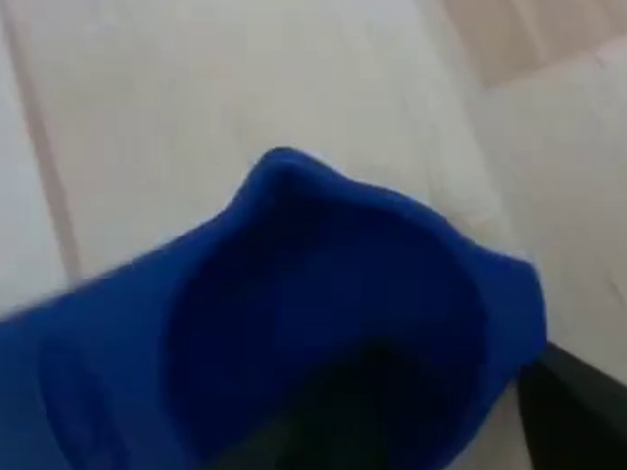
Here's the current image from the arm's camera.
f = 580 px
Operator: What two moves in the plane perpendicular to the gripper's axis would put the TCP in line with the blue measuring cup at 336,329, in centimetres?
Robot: 2.0 cm left and 1.2 cm up.
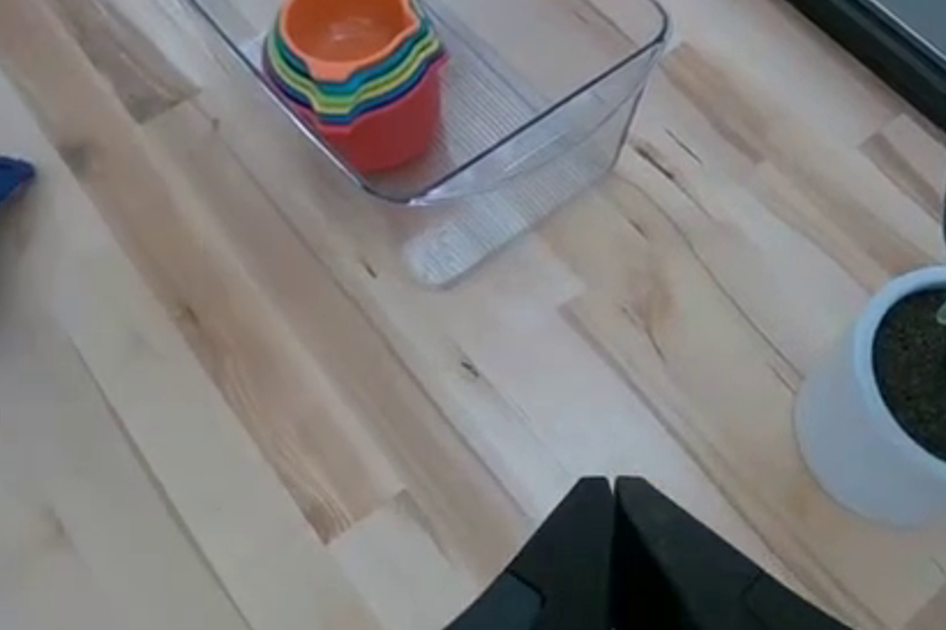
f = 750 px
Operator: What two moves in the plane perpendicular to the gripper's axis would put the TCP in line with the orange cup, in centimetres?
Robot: 10.7 cm left and 9.3 cm up.
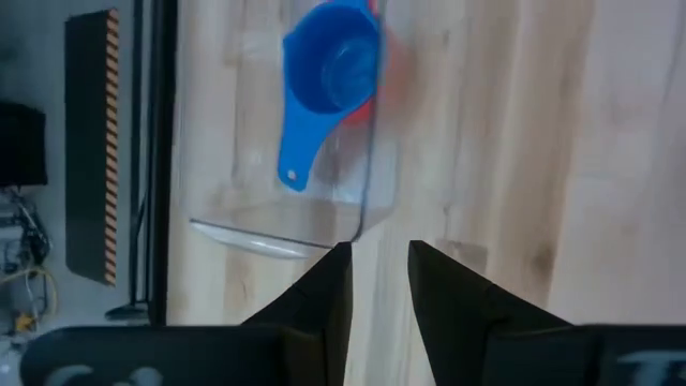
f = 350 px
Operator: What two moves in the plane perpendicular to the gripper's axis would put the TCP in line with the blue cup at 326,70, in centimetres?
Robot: 2.7 cm left and 5.6 cm up.
